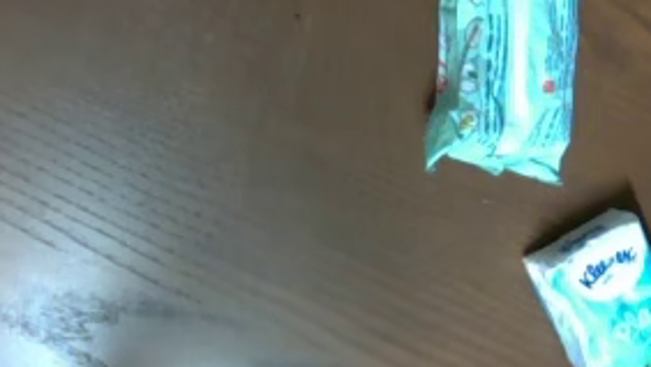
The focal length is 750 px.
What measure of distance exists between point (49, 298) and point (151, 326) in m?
0.049

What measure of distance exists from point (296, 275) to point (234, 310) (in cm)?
3.4

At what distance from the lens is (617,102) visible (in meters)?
0.364

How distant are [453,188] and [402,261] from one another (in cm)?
4.3

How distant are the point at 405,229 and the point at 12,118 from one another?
0.615 feet

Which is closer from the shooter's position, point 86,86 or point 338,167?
point 86,86

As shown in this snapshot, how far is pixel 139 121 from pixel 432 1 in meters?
0.142

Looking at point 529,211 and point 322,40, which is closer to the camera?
point 322,40

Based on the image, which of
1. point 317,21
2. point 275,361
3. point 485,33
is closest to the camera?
point 485,33

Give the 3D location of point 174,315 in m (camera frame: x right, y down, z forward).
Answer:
(-0.073, 0.063, 0.354)

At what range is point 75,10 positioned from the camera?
1.057 feet

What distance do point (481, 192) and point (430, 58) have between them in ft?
0.225

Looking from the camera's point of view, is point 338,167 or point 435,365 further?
point 435,365

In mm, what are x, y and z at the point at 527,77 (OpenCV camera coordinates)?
(83, -44, 319)

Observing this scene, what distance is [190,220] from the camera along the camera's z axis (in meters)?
0.346

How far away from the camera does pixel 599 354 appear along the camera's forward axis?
13.86 inches

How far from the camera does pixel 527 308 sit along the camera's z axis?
37.8 centimetres

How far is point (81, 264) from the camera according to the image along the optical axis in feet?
1.127

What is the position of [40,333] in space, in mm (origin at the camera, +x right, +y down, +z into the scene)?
(-136, 72, 347)

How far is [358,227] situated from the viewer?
1.175 ft

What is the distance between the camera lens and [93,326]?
35.0 cm

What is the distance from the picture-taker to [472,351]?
379 millimetres

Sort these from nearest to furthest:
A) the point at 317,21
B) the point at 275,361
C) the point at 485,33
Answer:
the point at 485,33 < the point at 317,21 < the point at 275,361
